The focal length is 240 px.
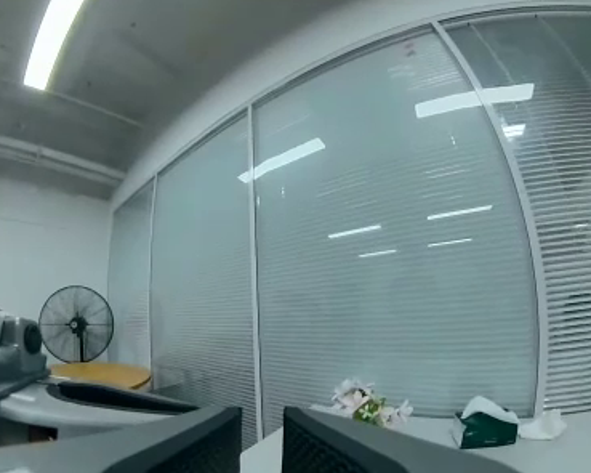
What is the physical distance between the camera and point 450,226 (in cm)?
74.6

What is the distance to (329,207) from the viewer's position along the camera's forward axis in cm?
98.9

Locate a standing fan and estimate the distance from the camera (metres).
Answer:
(76, 326), 1.641 metres

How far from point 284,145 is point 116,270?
2.05 m

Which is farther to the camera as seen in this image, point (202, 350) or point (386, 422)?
point (202, 350)

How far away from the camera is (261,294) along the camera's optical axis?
41.63 inches

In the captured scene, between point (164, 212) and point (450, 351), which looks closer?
point (450, 351)

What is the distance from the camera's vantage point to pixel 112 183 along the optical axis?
233.1 centimetres

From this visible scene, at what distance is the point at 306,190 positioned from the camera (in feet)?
3.49

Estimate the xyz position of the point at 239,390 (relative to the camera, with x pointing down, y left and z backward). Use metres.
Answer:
(0.737, 0.261, -0.989)

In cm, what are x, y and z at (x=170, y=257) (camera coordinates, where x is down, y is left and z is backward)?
(11.7, 84.2, -150.7)

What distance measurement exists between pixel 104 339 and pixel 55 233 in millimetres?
1254

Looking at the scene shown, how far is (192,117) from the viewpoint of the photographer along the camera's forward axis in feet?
5.60

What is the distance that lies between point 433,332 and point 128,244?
7.665 feet

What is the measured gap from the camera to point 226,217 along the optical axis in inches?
50.57

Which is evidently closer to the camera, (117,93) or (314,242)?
(314,242)

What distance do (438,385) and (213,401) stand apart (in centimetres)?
108.9

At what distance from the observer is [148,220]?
1.79 m
